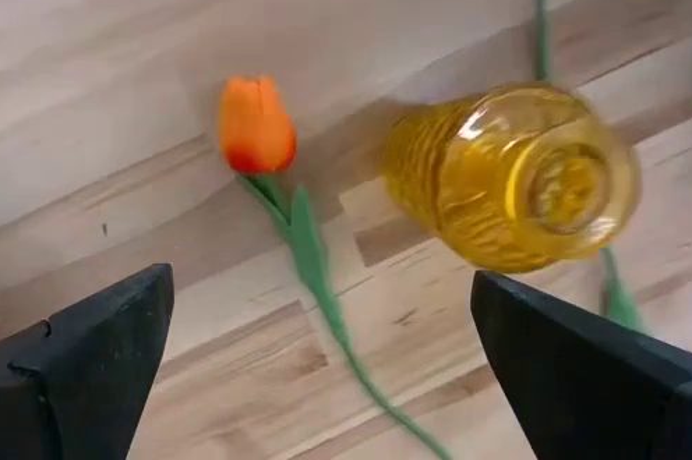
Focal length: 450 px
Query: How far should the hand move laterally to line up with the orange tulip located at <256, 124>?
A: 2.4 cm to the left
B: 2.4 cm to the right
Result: A: 2.4 cm to the left
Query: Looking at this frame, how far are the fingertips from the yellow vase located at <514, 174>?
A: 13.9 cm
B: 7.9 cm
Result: B: 7.9 cm
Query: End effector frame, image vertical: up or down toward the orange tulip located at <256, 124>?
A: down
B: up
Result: B: up
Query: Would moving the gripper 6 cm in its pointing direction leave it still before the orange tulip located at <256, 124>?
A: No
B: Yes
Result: B: Yes
